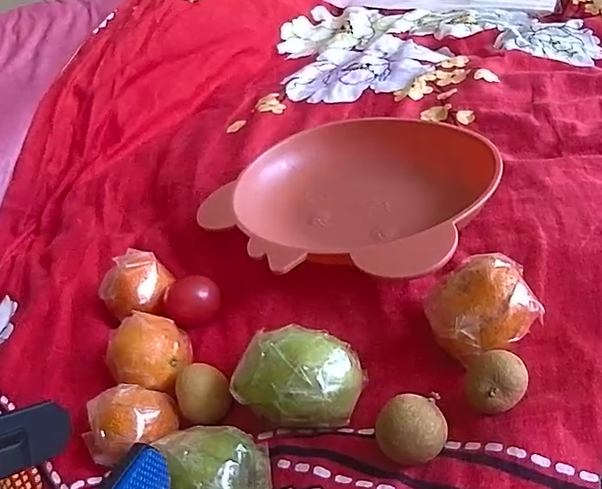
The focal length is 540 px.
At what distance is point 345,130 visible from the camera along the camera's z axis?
0.35 m

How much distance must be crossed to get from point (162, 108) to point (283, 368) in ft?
1.24

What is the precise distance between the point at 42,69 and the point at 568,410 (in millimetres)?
533

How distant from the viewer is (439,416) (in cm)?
17.6

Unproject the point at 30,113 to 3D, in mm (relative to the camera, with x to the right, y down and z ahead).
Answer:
(-256, -127, 448)

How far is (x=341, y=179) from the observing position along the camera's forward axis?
33.5 centimetres

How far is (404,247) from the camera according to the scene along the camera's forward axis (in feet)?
0.75

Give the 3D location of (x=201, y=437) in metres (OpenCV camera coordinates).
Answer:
(-0.038, 0.069, 0.185)

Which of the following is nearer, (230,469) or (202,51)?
(230,469)

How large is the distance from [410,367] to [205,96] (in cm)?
40.2

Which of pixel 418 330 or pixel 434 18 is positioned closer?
pixel 418 330

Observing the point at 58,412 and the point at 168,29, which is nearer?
the point at 58,412

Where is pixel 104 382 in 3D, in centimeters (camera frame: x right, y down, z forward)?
(-9.9, 6.6, 24.8)

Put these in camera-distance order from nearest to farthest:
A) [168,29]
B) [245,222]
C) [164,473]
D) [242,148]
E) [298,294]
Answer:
[164,473], [298,294], [245,222], [242,148], [168,29]

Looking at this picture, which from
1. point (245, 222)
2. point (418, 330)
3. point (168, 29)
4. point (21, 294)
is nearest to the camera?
point (418, 330)

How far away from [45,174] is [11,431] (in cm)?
36.6

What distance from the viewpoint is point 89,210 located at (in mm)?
405

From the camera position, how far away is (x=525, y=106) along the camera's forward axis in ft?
1.15

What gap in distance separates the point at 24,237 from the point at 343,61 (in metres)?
0.35

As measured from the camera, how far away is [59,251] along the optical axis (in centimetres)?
35.3

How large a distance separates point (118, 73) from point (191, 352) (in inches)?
13.21

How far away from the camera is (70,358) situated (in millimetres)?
266

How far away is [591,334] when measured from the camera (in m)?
0.19
